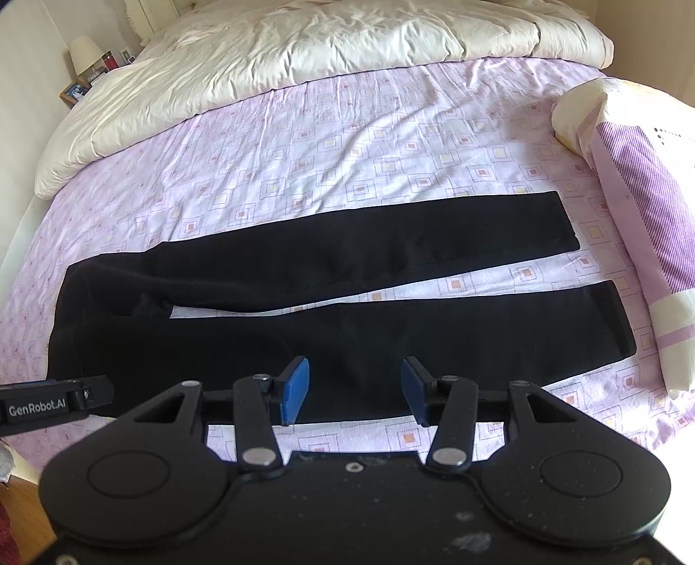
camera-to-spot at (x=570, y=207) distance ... 15 inches
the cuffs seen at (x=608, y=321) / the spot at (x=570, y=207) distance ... 7 inches
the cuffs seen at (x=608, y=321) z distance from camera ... 11 inches
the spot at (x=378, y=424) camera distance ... 12 inches
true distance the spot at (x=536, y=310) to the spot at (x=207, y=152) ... 24 inches
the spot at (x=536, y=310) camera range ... 13 inches
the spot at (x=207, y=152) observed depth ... 21 inches
